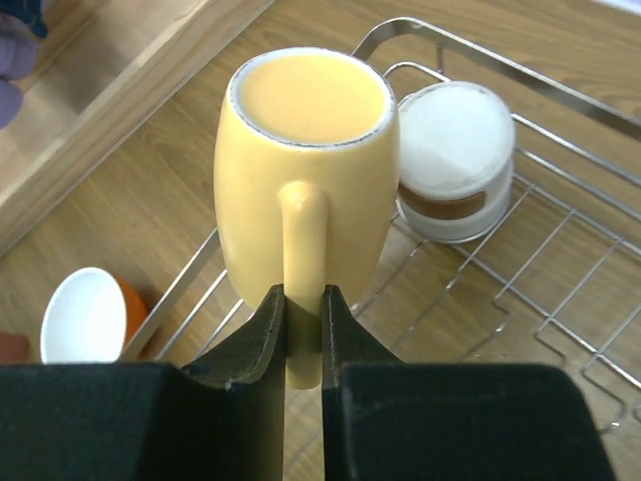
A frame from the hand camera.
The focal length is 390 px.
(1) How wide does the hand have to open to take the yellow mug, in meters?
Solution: Best guess: 0.068 m.
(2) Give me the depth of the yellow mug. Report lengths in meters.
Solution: It's about 0.116 m away.
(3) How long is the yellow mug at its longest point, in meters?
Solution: It measures roughly 0.120 m.
